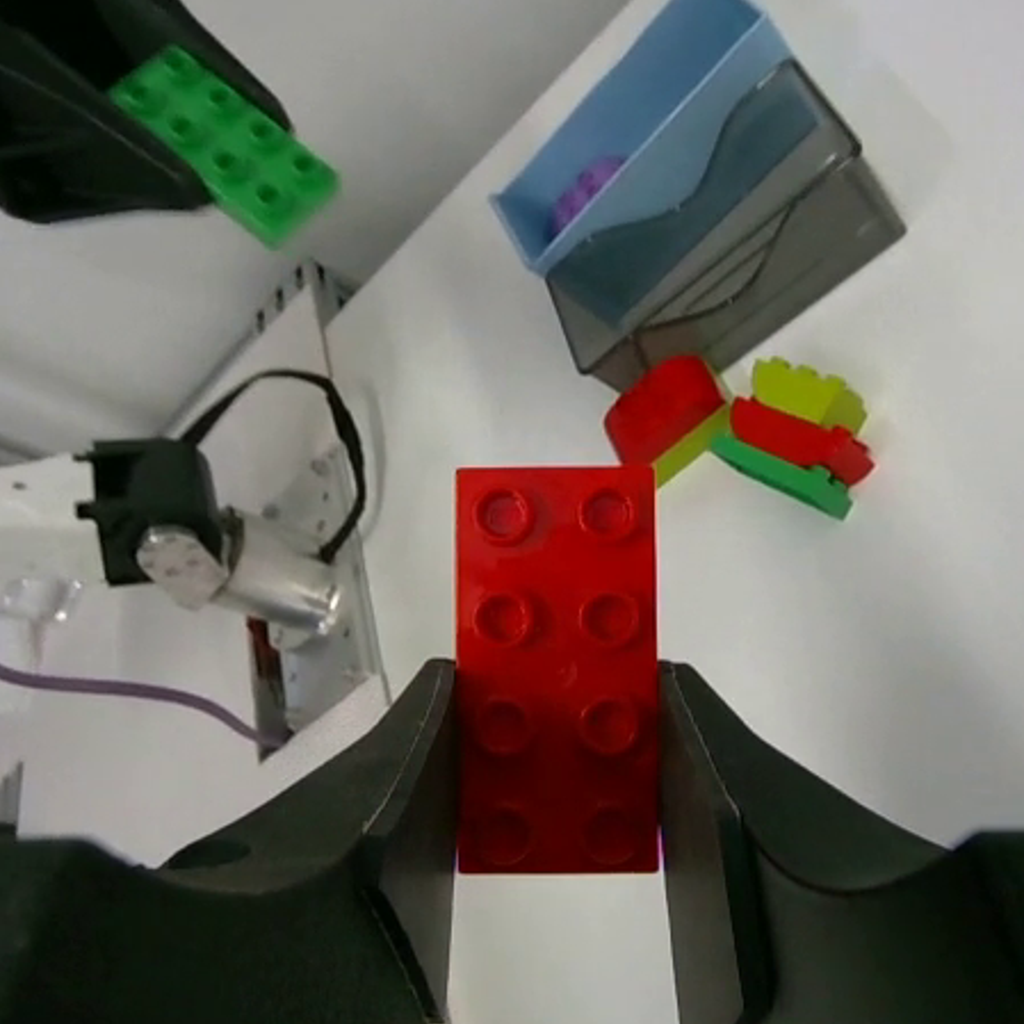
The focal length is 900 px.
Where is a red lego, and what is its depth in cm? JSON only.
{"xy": [553, 541], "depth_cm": 13.9}
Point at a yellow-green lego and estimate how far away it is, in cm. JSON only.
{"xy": [792, 388], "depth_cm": 39.7}
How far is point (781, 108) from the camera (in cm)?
42.5
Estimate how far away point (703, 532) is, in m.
0.44
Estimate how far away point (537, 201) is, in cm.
52.4
